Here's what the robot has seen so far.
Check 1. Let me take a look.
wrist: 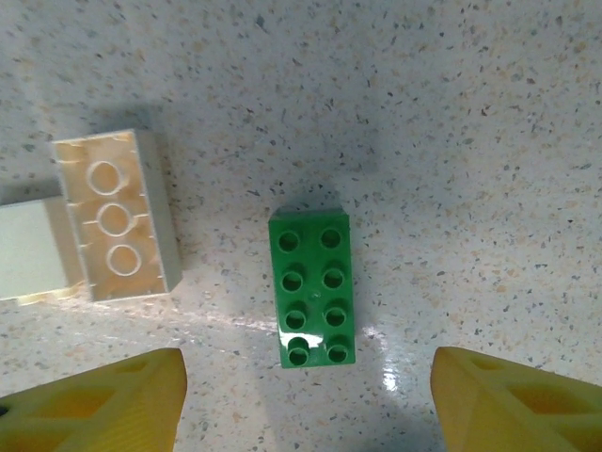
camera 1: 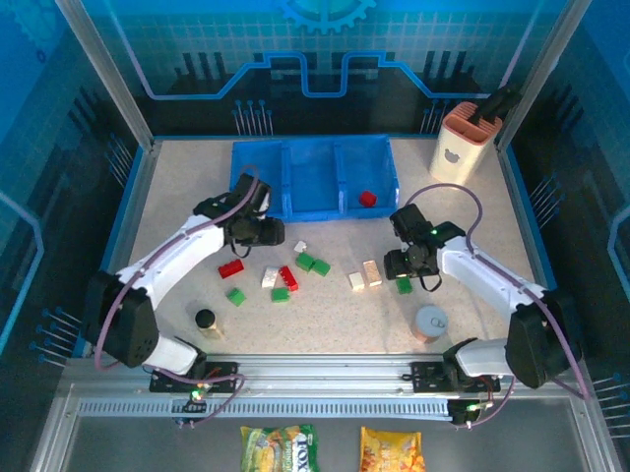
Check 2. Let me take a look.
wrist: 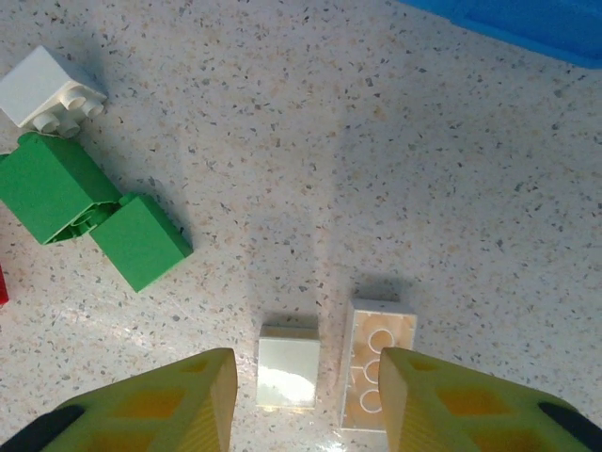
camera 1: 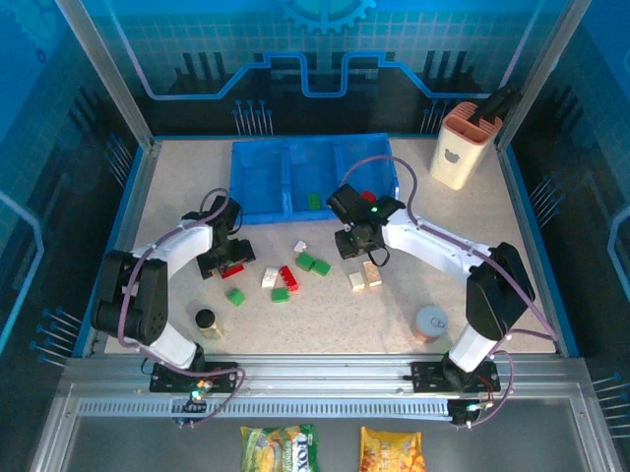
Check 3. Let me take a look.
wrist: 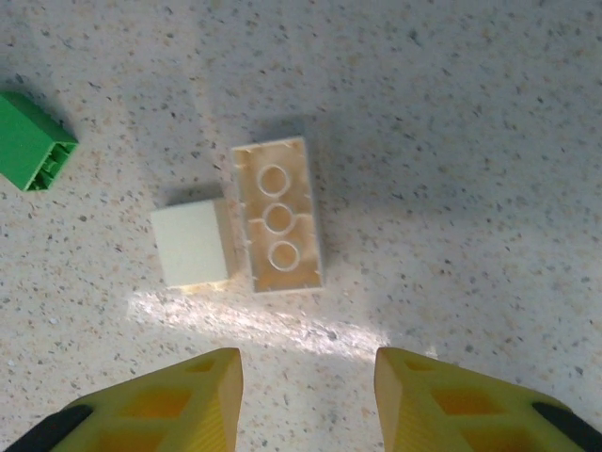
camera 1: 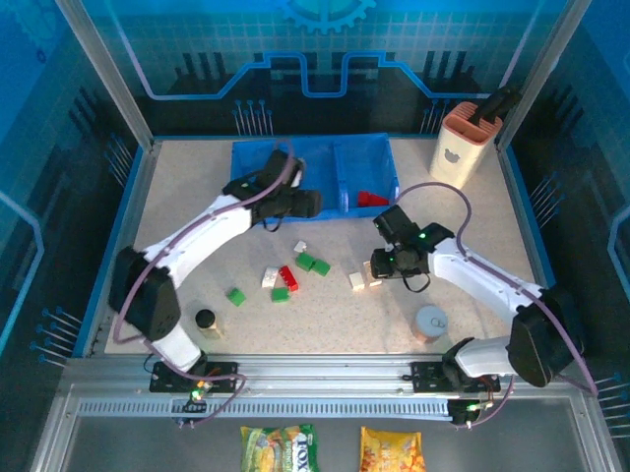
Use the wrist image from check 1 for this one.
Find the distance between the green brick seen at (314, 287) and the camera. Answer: 14.7 cm
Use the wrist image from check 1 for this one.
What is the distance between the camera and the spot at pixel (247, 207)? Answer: 16.0 cm
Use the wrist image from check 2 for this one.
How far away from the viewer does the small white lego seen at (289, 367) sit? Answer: 18.9 cm
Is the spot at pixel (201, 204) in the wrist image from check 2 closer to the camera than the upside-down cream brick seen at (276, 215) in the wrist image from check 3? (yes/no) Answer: No
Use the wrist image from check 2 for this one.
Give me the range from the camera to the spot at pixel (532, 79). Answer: 19.1 cm
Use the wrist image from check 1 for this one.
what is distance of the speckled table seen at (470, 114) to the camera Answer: 15.4 cm
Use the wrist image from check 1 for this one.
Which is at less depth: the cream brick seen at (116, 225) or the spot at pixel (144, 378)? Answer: The spot at pixel (144, 378)
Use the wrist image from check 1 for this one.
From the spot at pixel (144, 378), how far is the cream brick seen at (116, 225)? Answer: 8.4 cm
